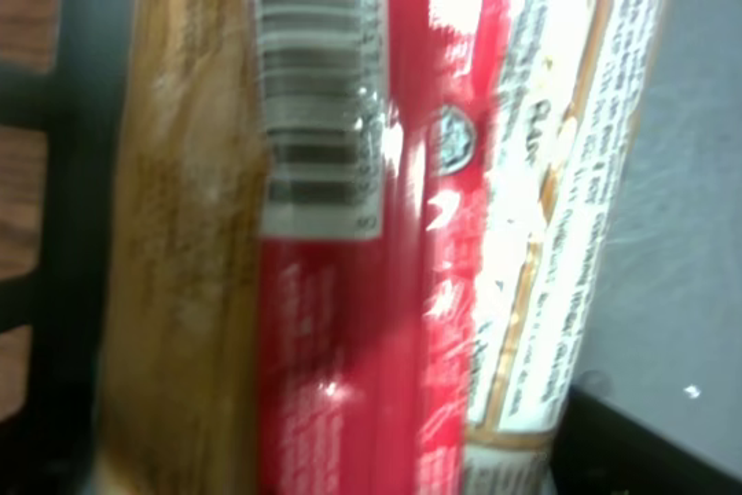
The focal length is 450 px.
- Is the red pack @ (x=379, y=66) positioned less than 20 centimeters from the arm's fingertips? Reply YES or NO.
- YES
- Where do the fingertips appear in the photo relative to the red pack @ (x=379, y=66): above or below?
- below
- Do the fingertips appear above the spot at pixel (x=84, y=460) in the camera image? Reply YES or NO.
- YES
